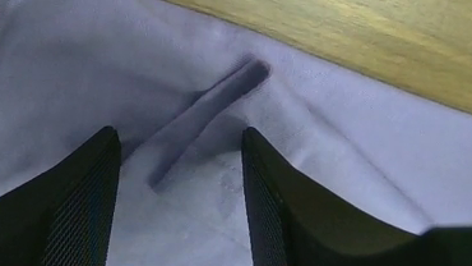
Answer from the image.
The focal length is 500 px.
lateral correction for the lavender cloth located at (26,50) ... left: 41 millimeters
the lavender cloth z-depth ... 136 millimeters
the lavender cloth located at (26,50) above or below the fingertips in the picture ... above
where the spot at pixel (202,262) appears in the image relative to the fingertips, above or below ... below
